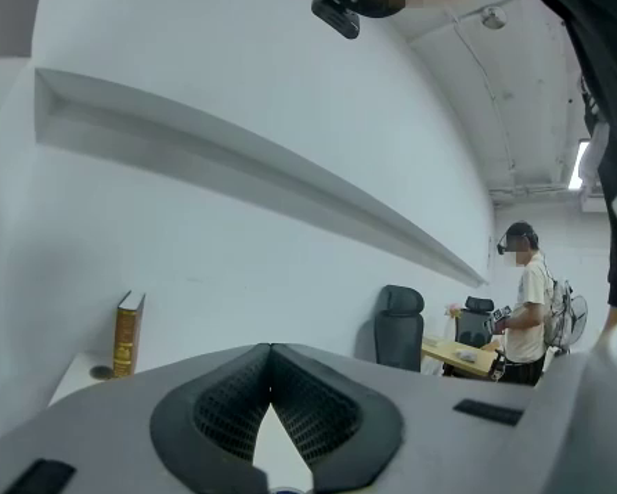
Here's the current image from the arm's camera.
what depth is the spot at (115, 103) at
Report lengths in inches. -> Roughly 13.1 in
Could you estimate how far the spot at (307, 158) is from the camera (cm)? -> Roughly 60.4 cm
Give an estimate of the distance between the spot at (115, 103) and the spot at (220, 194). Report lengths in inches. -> Roughly 16.0 in
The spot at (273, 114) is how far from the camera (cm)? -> Roughly 52.5 cm
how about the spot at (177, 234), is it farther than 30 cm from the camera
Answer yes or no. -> Yes
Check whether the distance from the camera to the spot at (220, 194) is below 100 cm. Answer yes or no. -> Yes
